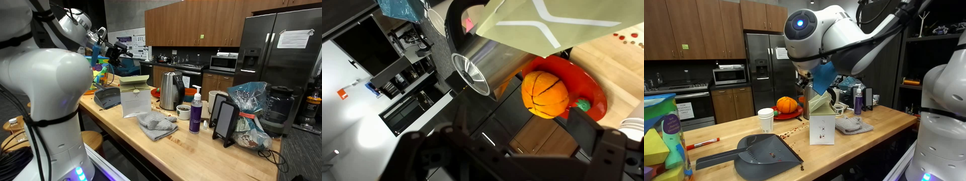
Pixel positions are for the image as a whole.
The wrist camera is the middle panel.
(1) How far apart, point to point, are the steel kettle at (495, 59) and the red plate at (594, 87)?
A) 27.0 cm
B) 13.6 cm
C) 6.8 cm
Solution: A)
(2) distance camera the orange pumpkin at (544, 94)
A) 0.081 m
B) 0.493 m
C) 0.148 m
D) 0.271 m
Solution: B)
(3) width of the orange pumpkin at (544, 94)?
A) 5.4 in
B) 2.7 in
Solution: A)
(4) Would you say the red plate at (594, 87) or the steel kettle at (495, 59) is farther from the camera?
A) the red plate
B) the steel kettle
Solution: A)
